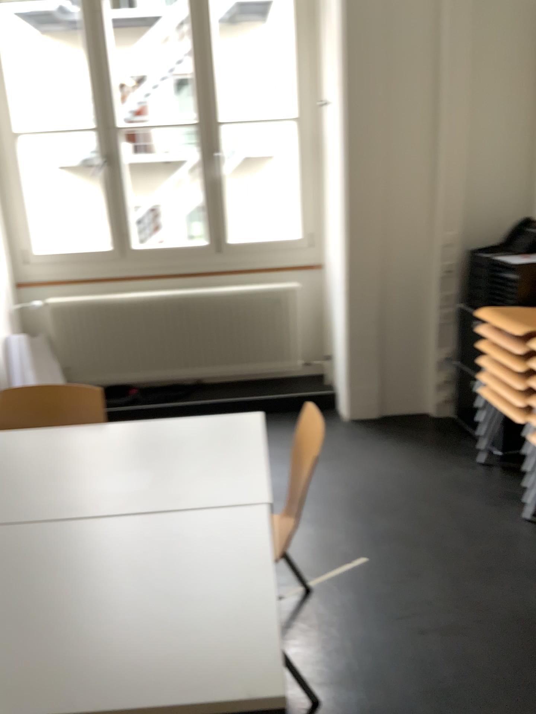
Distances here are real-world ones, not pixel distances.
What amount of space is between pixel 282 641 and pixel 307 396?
1983 millimetres

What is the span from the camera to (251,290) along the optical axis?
395 cm

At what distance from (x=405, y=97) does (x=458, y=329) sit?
1.39m

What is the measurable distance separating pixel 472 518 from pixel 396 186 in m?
1.84

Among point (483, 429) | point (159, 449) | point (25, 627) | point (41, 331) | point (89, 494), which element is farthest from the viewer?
point (41, 331)

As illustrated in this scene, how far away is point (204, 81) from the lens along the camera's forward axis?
3.67 m

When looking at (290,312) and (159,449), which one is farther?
(290,312)

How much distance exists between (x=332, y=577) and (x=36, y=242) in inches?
111

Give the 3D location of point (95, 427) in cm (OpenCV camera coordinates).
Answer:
(-61, 28, 214)

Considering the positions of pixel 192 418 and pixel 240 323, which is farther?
pixel 240 323

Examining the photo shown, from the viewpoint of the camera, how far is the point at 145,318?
3.93m

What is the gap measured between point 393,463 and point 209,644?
2.26 meters

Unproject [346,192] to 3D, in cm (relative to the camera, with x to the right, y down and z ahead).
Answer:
(44, -88, 337)

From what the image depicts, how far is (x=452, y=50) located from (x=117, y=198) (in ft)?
6.92

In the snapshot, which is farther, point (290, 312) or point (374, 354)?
point (290, 312)

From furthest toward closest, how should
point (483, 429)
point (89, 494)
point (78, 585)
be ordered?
point (483, 429)
point (89, 494)
point (78, 585)

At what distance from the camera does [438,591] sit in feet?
7.48

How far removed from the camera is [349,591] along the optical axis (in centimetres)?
230

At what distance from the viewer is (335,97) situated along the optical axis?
3215mm

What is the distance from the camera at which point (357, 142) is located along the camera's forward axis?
130 inches

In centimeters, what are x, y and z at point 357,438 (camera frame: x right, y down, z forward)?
(54, 53, 358)

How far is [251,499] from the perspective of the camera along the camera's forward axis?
1.61 m

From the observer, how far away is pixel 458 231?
138 inches
